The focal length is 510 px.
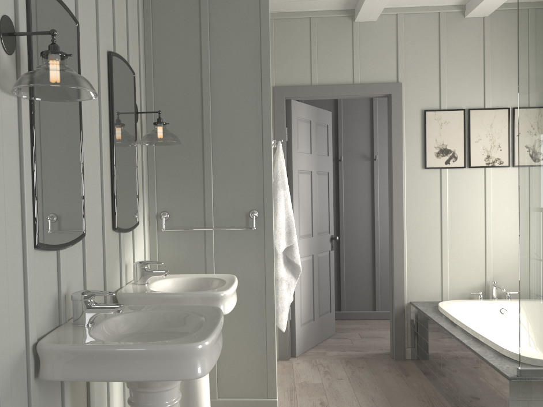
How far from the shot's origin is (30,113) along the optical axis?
1.52 m

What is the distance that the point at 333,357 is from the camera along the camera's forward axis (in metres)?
4.18

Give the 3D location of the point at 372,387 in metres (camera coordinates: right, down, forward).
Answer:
(0.69, 1.26, 3.53)

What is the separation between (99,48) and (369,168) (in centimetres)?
369

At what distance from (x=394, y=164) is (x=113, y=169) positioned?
2441 millimetres

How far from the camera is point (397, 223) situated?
4097 millimetres

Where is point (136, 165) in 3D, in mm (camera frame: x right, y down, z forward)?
(-734, -208, 2744)

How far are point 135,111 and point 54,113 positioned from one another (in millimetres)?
1069

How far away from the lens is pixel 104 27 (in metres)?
2.30

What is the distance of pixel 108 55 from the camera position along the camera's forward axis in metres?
2.33

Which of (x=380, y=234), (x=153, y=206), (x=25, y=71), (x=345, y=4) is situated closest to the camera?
(x=25, y=71)

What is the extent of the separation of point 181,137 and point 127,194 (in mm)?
662

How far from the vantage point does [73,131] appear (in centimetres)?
186

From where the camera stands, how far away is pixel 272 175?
10.1 ft

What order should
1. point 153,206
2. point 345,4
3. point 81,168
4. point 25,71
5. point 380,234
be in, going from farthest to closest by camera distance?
point 380,234
point 345,4
point 153,206
point 81,168
point 25,71

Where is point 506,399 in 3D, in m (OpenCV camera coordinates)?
(1.11, 0.93, 2.48)

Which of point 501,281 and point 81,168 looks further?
point 501,281

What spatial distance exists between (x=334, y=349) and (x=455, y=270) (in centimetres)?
120

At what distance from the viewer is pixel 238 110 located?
3.08 m

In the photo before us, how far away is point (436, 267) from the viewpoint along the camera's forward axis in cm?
412

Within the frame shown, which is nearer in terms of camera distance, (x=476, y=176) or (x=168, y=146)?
(x=168, y=146)

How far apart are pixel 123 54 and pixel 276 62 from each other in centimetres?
173

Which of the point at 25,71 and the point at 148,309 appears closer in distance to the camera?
the point at 25,71
